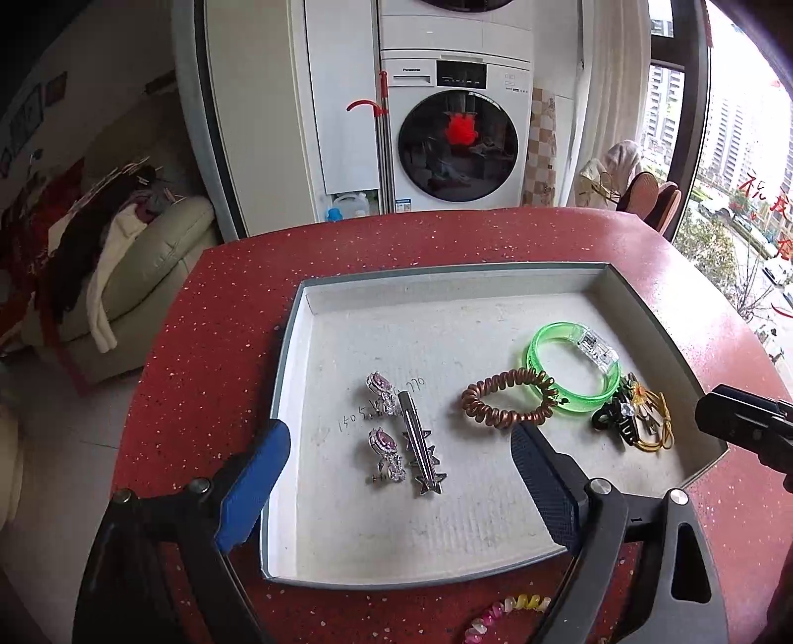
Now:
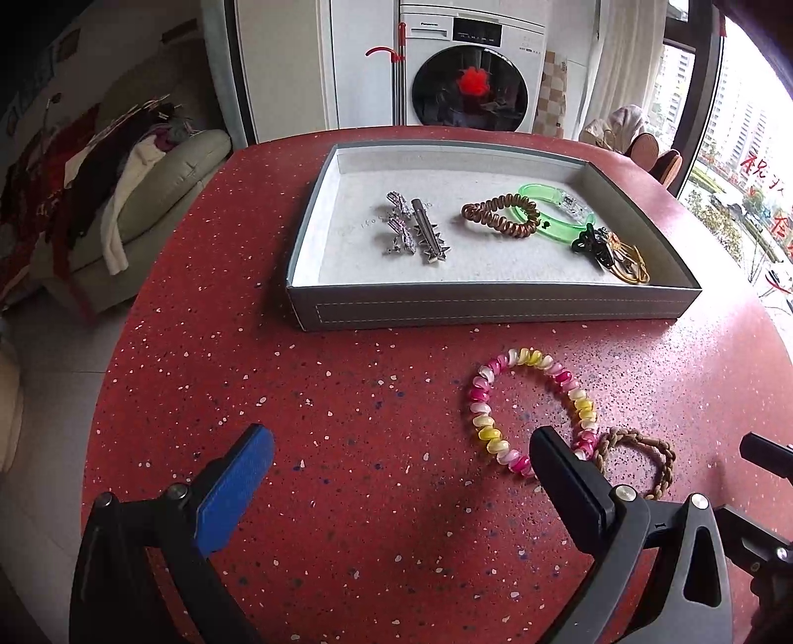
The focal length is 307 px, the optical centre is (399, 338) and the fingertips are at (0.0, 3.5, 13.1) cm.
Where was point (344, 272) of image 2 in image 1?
[323, 513]
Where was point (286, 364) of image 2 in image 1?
[275, 608]
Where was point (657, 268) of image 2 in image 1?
[682, 419]
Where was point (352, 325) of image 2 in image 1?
[336, 586]
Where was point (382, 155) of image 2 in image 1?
[360, 291]
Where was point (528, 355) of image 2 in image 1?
[526, 601]
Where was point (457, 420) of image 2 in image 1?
out of view
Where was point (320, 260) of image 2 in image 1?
[294, 493]
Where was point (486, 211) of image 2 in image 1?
[493, 400]
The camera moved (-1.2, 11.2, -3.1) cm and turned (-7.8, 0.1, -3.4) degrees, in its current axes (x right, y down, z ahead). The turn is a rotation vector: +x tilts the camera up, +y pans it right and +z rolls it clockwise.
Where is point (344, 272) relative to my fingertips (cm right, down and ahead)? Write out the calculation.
Match in image 1: (323, 513)
Lens distortion: too large to triangulate
Depth ≈ 19.0 cm
Right of the camera ≈ -3.5 cm
Down from the camera ≈ -4.2 cm
From the fingertips = (right, down, depth) - fingertips = (-3.5, -4.2, 19.0) - (0.0, 3.5, 13.1) = (-3.5, -7.7, 5.9) cm
Between the fingers? no
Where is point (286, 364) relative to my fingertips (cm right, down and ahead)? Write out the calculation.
Match in image 1: (275, 608)
Lens distortion: too large to triangulate
Depth ≈ 15.6 cm
Right of the camera ≈ -6.1 cm
Down from the camera ≈ 1.4 cm
From the fingertips = (right, down, depth) - fingertips = (-6.1, 1.4, 15.6) - (0.0, 3.5, 13.1) = (-6.1, -2.1, 2.5) cm
Between the fingers? no
